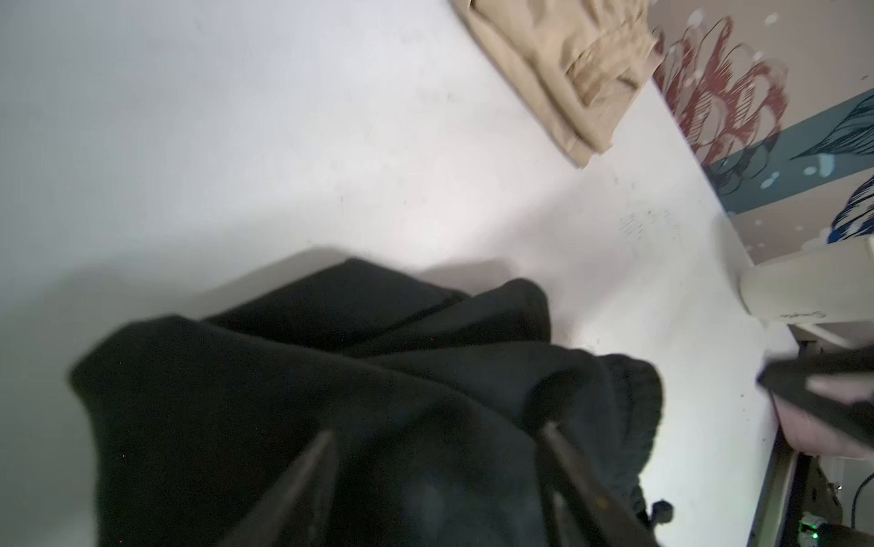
Q1. find the forward offset of the beige shorts at [558, 62] from the fingertips along the tool axis
Use m. Reply in plain English.
A1. Something like 0.295 m.

Q2. How far do I shift left or right to line up with the beige shorts at [558, 62]? Use m. Reply in plain English.
A2. For the beige shorts at [558, 62]: 0.127 m right.

